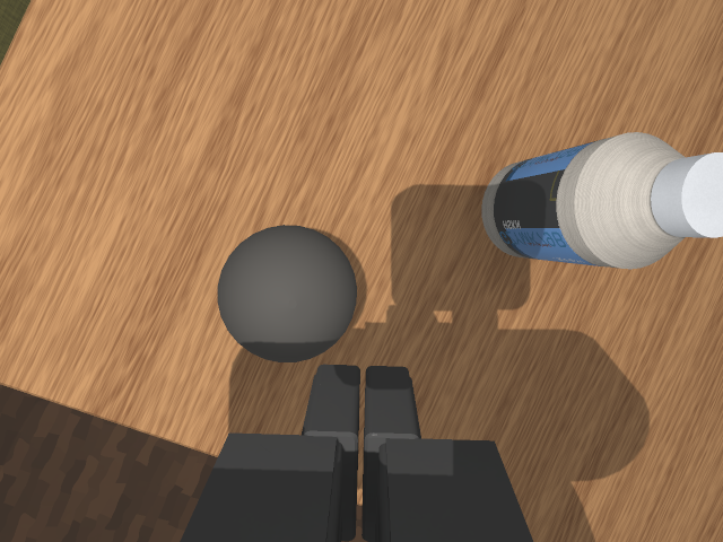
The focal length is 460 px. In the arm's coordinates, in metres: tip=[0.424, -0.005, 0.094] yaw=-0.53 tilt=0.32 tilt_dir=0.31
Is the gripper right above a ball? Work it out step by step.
Ball: at (287, 294)
Where the gripper would land: (313, 318)
Gap right in the picture ~ -0.011 m
Gap up in the picture ~ 0.011 m
Picture right, in the arm's axes = (cos(yaw), sin(yaw)) = (cos(-0.53), sin(-0.53)) = (0.863, -0.506)
Picture up, in the arm's axes = (-sin(yaw), cos(yaw)) = (0.506, 0.863)
Move = gap right * picture right + gap up * picture up = -0.011 * (0.863, -0.506) + 0.011 * (0.506, 0.863) = (-0.004, 0.015) m
Target = tip + move = (0.424, -0.005) + (-0.004, 0.015) = (0.420, 0.010) m
Distance to move = sqrt((-0.004)**2 + 0.015**2) = 0.016 m
Lined up (within 0.02 m)? 0.016 < 0.02, so yes
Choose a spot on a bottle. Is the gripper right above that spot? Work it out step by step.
Bottle: at (604, 202)
Where the gripper would land: (313, 318)
Gap right in the picture ~ 0.114 m
Gap up in the picture ~ 0.051 m
Picture right, in the arm's axes = (cos(yaw), sin(yaw)) = (cos(-0.53), sin(-0.53)) = (0.863, -0.506)
Picture up, in the arm's axes = (-sin(yaw), cos(yaw)) = (0.506, 0.863)
Move = gap right * picture right + gap up * picture up = 0.114 * (0.863, -0.506) + 0.051 * (0.506, 0.863) = (0.124, -0.014) m
Target = tip + move = (0.424, -0.005) + (0.124, -0.014) = (0.548, -0.019) m
Distance to move = sqrt(0.124**2 + (-0.014)**2) = 0.125 m
Lined up (within 0.02 m)? 0.125 >= 0.02, so no
